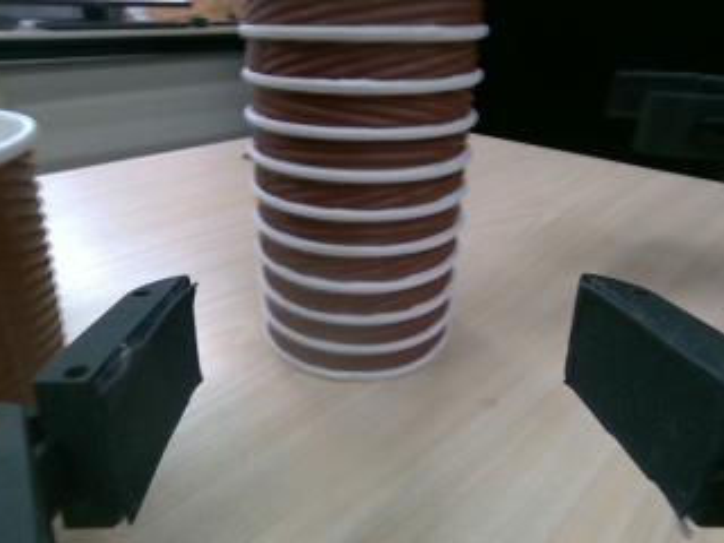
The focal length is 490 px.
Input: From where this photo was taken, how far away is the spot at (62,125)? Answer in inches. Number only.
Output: 48.1
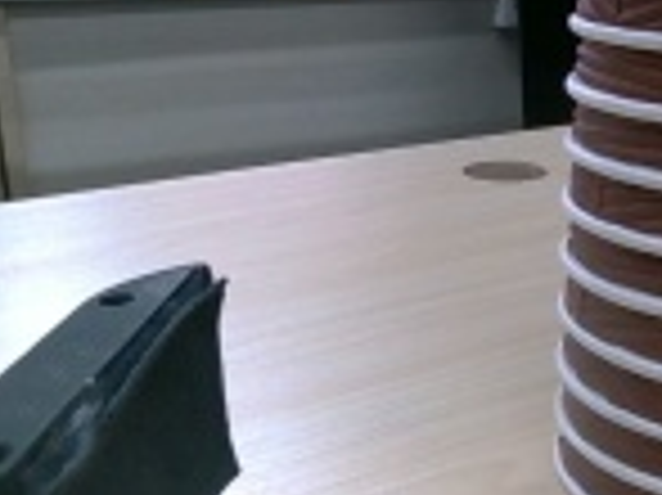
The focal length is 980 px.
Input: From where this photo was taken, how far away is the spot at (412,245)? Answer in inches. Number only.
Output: 16.9
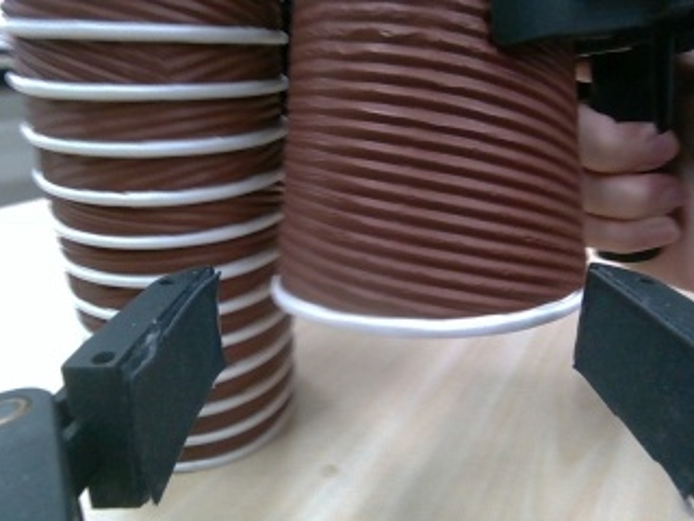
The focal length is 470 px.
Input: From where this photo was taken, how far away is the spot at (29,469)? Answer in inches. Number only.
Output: 2.0
